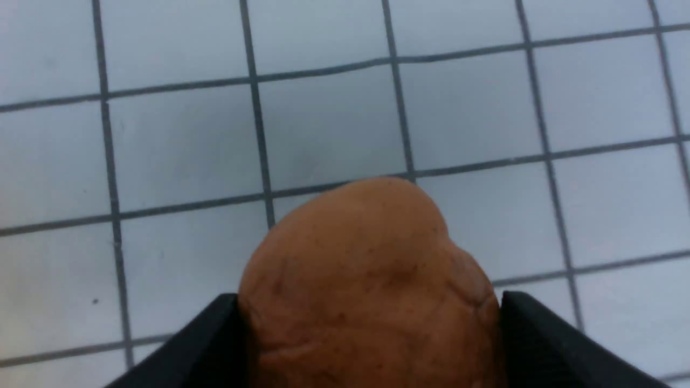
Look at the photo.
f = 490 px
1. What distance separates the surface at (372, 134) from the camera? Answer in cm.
22.3 cm
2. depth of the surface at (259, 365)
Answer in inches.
3.9 in
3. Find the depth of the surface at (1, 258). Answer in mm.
208 mm
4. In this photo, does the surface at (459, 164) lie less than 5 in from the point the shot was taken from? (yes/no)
no
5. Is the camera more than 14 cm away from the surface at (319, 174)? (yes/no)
yes
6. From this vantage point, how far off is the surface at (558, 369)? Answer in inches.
3.4 in
